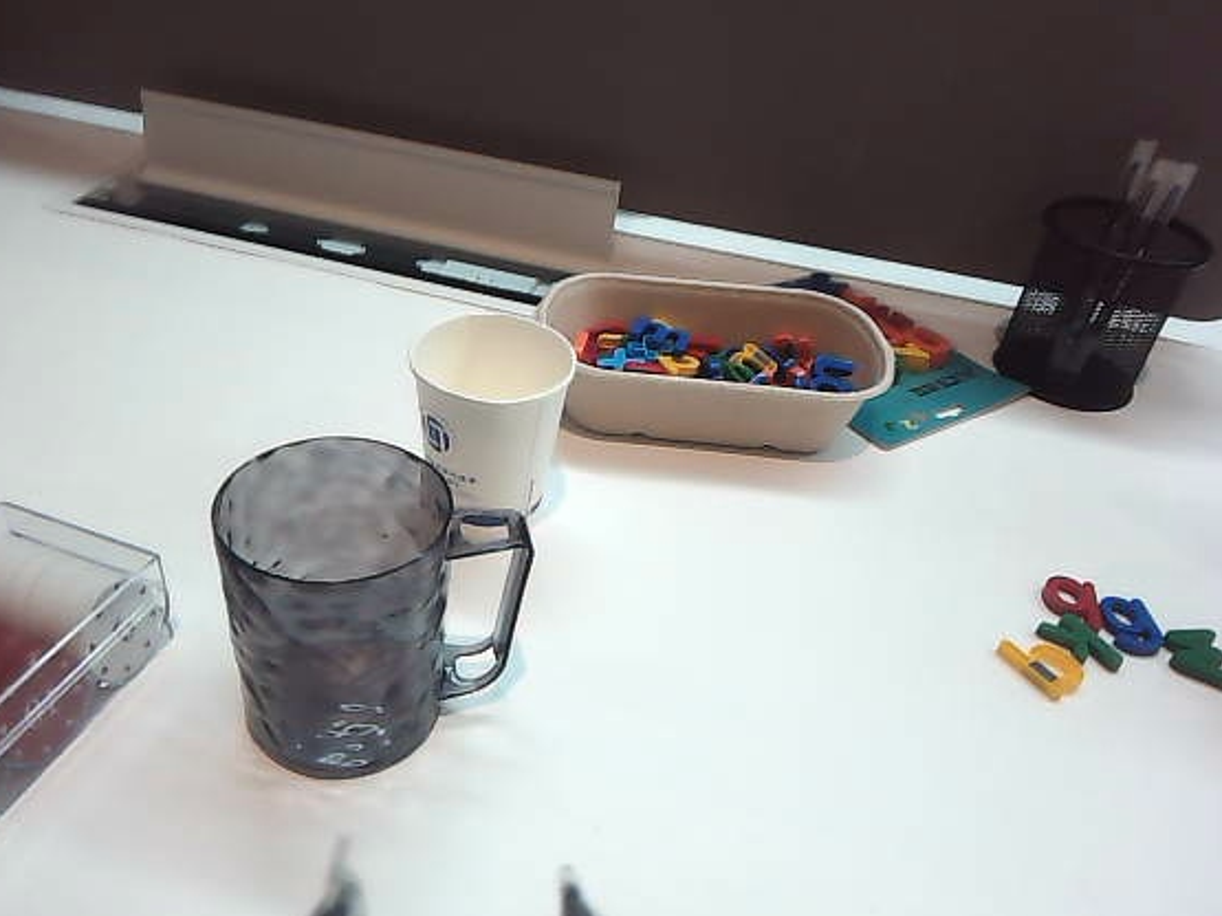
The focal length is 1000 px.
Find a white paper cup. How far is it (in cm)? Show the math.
Pixel: (494, 375)
Edges: (419, 406), (560, 417)
Apparent span = √((560 - 419)² + (417 - 406)²) = 141 px
Actual span ≈ 6.0 cm
Distance from the camera = focal length · actual span / apparent span = 1000 · 6.0 / 141 = 42.6 cm
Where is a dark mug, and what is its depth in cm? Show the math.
Pixel: (337, 531)
Edges: (354, 438), (410, 750)
Apparent span = √((410 - 354)² + (750 - 438)²) = 317 px
Actual span ≈ 11.4 cm
Distance from the camera = focal length · actual span / apparent span = 1000 · 11.4 / 317 = 36.0 cm
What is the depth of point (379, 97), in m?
0.73
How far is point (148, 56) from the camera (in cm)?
77.7
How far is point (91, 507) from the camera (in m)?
0.46
